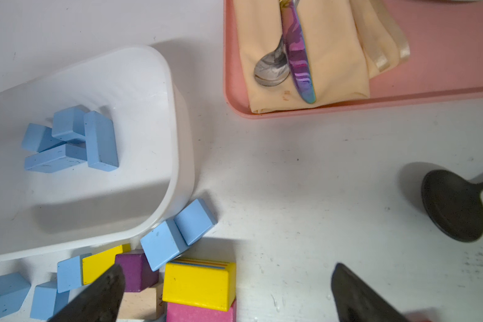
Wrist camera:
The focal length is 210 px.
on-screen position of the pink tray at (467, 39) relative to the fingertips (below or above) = above
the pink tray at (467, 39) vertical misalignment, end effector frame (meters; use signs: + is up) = 0.093
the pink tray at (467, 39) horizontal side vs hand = right
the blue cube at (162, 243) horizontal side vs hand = left
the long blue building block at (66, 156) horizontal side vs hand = left
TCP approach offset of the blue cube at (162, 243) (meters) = 0.070
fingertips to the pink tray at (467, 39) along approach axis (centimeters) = 14.9
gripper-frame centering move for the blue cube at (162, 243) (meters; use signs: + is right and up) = (-0.059, -0.059)
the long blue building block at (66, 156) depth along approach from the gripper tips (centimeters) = 14.3
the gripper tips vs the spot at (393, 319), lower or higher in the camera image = higher
